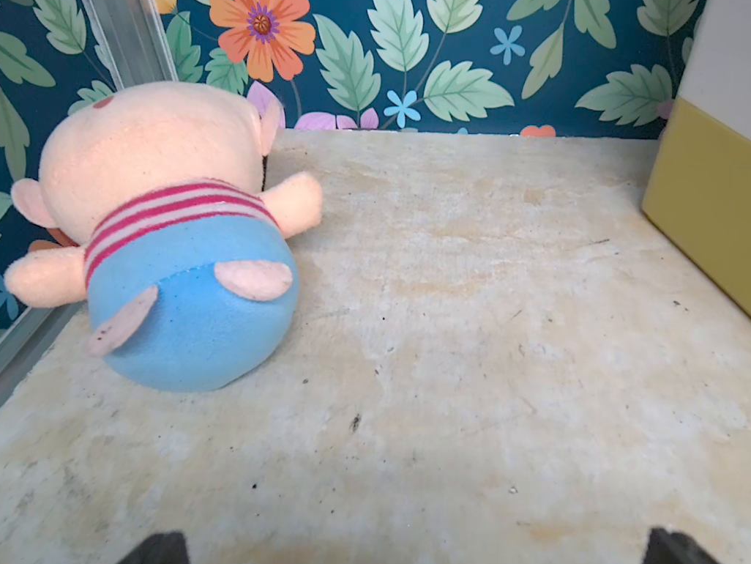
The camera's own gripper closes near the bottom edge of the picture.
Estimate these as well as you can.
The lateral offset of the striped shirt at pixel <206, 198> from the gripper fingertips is 3.8 in to the left.
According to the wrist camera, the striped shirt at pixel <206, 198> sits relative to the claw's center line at 0.8 in up.
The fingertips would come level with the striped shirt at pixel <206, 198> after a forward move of 5.8 in.
